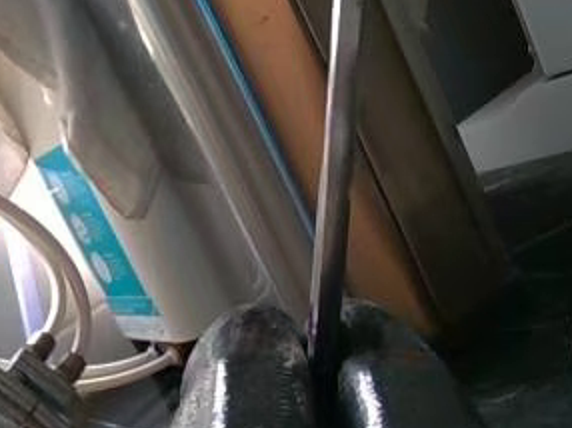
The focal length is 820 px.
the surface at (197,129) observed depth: 13 in
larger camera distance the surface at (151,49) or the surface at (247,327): The surface at (151,49)
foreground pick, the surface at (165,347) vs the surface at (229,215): The surface at (229,215)
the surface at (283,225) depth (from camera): 13 in
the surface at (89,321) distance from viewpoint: 14 in
